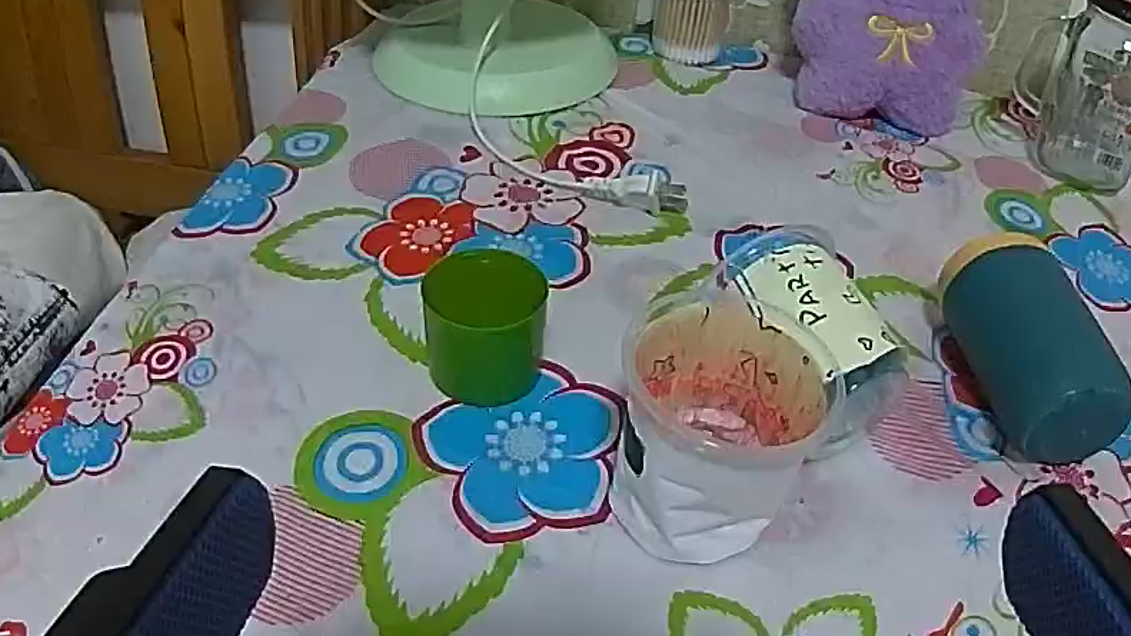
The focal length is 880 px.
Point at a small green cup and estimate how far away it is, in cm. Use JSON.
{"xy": [486, 325], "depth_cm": 36.7}
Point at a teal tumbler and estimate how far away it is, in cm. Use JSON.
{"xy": [1040, 358], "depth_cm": 34.9}
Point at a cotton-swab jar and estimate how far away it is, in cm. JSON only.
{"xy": [694, 7], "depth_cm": 64.2}
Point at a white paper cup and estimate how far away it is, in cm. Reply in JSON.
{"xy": [718, 443], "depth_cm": 26.2}
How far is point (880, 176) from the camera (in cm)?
55.5
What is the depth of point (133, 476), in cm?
30.4
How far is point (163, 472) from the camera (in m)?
0.310
